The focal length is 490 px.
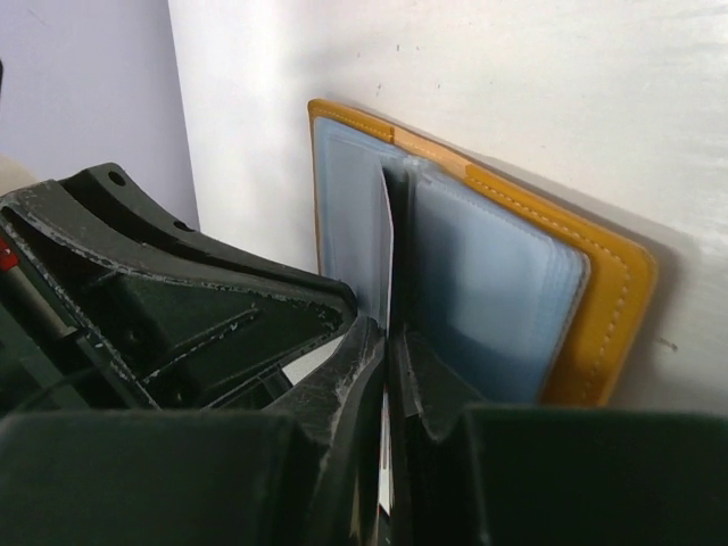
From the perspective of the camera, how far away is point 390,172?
16.1cm

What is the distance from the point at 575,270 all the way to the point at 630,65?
0.041m

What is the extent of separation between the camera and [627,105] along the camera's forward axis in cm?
9.1

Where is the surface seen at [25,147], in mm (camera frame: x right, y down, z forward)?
(-364, -136, 548)

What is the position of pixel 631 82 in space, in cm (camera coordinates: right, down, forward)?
(5.1, -3.6, 8.9)

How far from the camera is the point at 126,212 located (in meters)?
0.200

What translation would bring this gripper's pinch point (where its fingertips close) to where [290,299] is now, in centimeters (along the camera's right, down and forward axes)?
(-3.4, -0.8, 3.7)

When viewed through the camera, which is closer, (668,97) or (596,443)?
(596,443)

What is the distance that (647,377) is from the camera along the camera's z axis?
0.097 m

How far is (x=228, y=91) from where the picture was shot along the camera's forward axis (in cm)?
36.3

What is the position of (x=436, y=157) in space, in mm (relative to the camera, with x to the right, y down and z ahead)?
(22, -34, 144)

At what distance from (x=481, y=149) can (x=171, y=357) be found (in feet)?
0.449

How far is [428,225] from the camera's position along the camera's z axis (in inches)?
5.78

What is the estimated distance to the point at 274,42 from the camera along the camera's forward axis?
259 millimetres

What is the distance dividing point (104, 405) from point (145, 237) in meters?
0.066

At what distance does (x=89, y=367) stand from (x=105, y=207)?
62 millimetres

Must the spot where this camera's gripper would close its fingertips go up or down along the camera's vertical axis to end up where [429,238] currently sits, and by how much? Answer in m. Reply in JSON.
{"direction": "up", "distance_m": 0.028}

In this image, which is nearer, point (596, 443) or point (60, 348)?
point (596, 443)

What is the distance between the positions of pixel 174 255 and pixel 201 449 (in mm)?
182

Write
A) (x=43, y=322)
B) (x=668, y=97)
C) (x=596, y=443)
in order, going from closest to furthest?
1. (x=596, y=443)
2. (x=668, y=97)
3. (x=43, y=322)

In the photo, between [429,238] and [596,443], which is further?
[429,238]

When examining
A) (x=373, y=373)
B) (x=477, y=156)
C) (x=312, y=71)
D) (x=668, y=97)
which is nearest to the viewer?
(x=668, y=97)

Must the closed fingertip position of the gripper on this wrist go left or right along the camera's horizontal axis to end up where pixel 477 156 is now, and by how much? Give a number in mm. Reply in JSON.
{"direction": "right", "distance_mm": 24}

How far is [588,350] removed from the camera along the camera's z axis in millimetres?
103

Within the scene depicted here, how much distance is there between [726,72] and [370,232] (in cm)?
12.1

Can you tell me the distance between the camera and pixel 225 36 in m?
0.344

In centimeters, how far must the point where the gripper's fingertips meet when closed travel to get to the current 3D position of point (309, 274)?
6.7
